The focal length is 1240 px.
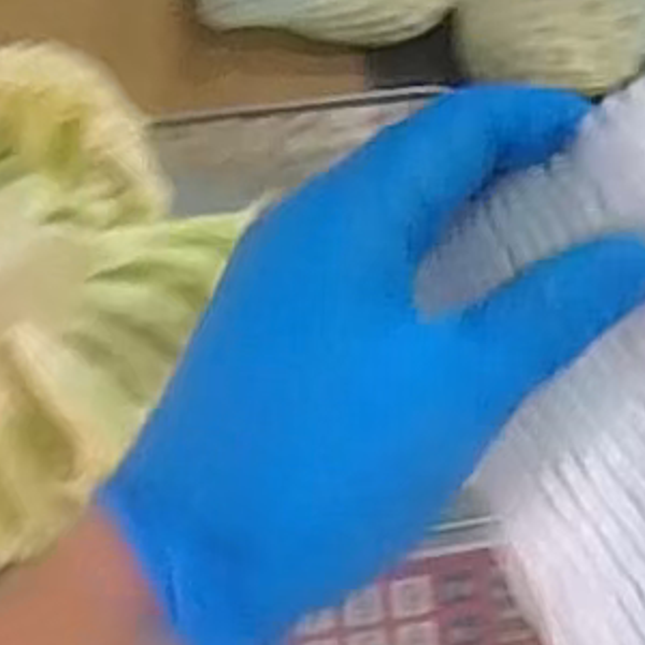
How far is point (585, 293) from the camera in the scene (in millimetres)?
258

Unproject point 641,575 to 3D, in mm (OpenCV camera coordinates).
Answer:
(71, 56, 274)

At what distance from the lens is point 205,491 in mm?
239

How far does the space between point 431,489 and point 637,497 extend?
5.3cm

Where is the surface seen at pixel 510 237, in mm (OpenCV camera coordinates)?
(44, -20, 286)

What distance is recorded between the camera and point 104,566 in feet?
0.810

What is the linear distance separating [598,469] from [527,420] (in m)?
0.019

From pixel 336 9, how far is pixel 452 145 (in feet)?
1.574

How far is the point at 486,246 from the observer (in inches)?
11.36

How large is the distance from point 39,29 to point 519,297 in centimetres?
59.3

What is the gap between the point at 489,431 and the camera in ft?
0.840

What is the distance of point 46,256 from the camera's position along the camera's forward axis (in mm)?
466

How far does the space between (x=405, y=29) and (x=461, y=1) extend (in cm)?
4.4

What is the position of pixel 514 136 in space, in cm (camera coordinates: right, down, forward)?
(4.3, -4.1, 27.1)

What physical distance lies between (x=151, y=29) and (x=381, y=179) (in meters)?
0.557

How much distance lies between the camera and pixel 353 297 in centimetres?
25.2

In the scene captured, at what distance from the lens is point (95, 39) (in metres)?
0.778

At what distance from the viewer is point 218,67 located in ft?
2.497
